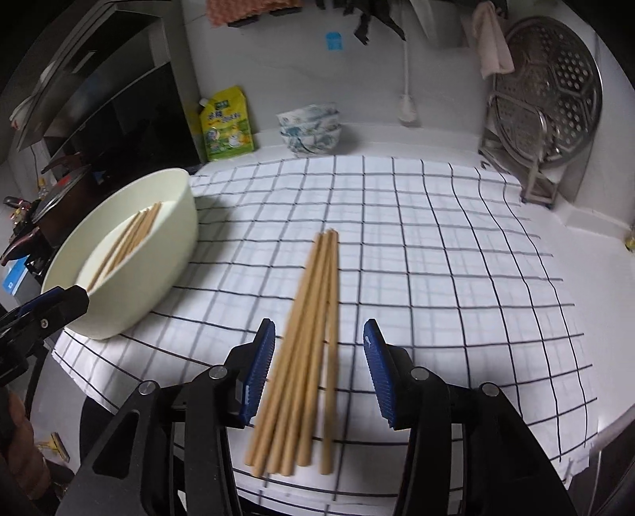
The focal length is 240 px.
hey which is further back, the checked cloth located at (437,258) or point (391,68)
Point (391,68).

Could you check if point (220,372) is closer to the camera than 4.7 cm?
No.

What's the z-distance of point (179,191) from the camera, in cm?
Approximately 32.8 cm.

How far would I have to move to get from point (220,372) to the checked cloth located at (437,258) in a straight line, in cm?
Approximately 23.3 cm.

